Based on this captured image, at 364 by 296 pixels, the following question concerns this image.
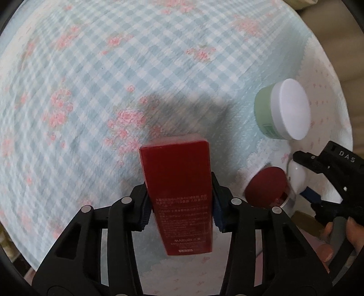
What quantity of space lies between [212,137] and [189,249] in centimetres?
10.1

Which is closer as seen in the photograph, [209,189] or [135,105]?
[209,189]

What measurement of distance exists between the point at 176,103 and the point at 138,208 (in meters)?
0.09

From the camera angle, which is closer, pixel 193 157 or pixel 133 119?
pixel 193 157

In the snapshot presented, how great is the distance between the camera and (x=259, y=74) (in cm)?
12.1

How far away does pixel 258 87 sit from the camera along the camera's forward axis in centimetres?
12.4

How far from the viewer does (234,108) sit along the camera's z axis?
121 millimetres

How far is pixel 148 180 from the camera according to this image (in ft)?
0.27

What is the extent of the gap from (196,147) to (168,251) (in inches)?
3.72

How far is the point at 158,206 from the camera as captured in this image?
8.6 centimetres

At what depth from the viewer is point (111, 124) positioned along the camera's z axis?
0.354 feet

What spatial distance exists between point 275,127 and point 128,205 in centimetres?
13.6

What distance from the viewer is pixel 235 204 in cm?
7.1

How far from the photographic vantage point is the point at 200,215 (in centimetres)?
8.7

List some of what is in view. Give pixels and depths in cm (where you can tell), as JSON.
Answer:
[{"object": "red jar", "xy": [266, 185]}, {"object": "green jar", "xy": [282, 109], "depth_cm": 9.6}, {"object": "tall red box", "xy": [175, 168], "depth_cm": 8.0}]

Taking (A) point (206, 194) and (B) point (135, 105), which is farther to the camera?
(B) point (135, 105)

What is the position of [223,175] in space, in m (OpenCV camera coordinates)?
(0.041, 0.032, 0.129)

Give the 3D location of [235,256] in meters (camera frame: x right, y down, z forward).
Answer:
(0.022, 0.046, 0.039)
